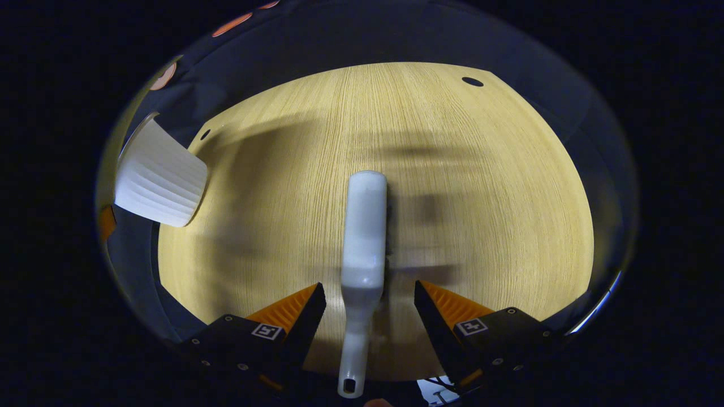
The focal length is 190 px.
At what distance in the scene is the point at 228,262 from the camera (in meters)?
0.203

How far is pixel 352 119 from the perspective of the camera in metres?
0.251

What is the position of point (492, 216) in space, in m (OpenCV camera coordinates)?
(0.145, 0.011, 0.165)

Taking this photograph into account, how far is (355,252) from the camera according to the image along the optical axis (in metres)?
0.142

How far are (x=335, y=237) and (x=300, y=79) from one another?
0.493m

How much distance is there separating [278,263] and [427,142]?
0.843 ft

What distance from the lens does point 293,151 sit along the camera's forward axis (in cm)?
24.7

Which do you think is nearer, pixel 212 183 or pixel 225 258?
pixel 225 258

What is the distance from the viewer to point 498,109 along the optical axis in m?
0.215

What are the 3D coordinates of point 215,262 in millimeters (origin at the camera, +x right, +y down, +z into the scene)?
(-241, 101, 207)

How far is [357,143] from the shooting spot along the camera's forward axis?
0.231 metres

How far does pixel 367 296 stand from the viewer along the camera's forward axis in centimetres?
13.2

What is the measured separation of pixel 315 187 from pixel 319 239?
0.241ft

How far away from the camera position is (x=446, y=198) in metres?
0.183

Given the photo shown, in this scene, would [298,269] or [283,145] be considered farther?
[283,145]

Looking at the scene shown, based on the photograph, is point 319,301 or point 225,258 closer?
point 319,301

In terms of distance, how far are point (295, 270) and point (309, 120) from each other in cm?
26.9

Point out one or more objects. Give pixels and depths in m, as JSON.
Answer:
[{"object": "broom", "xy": [365, 238], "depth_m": 0.144}]
